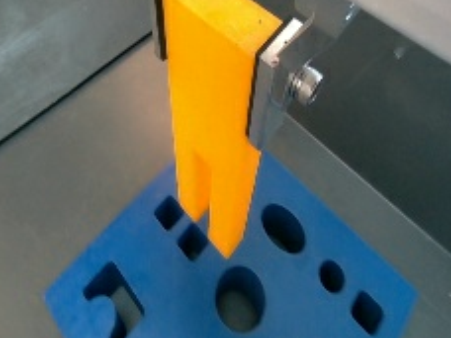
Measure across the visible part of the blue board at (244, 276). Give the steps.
Actual span ~ 29.4 cm
Endpoints: (60, 276), (400, 276)
Apparent span = 400 - 60 = 340 px
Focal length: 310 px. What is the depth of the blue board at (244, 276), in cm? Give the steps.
Distance from the camera = focal length * actual span / apparent span = 310 * 29.4 / 340 = 26.8 cm
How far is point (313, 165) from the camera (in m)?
0.38
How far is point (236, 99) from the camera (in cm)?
12.8
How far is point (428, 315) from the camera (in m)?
0.30
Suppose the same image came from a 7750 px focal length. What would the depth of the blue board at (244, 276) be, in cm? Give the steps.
Distance from the camera = focal length * actual span / apparent span = 7750 * 29.4 / 340 = 670.1 cm
